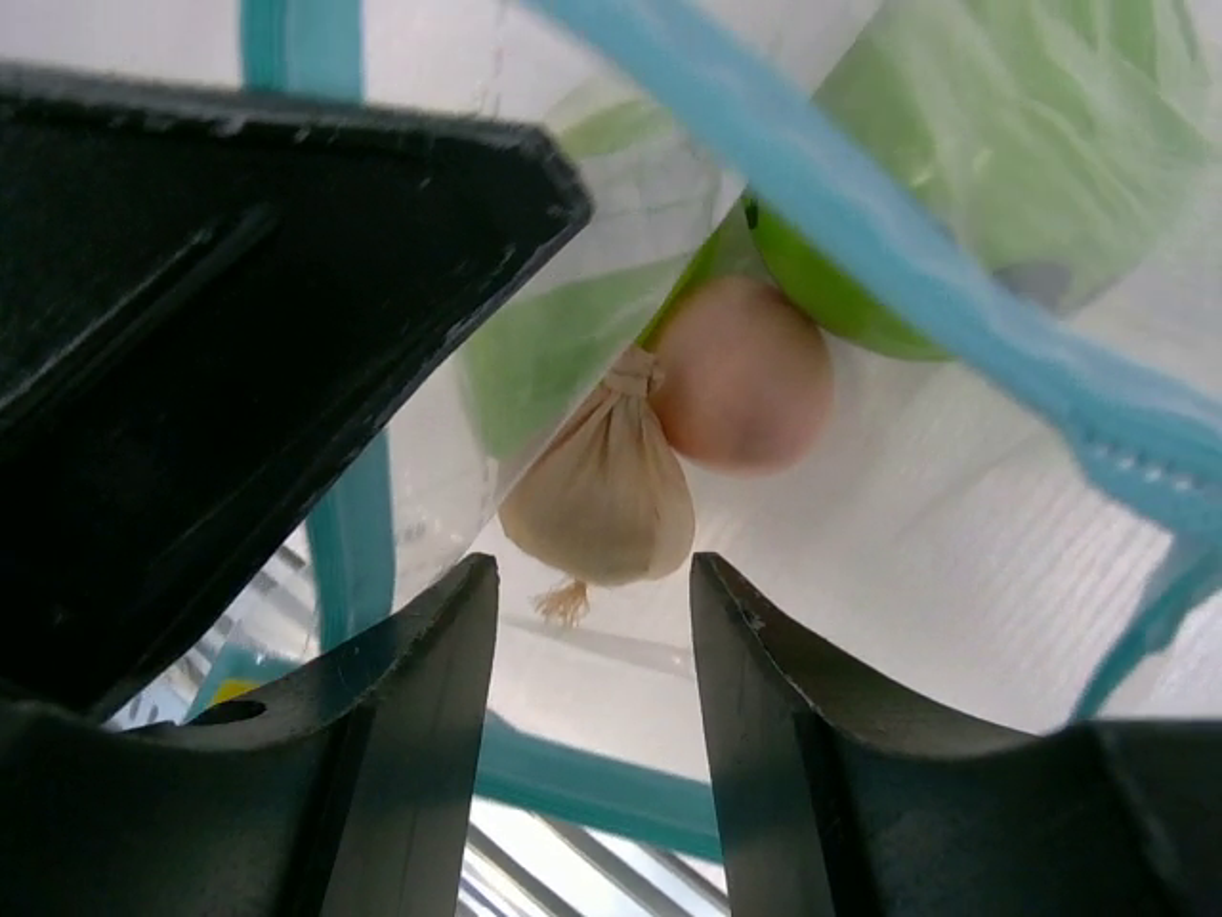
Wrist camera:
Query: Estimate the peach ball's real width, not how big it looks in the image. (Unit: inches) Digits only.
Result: 1.8
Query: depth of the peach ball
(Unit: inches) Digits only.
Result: 7.4
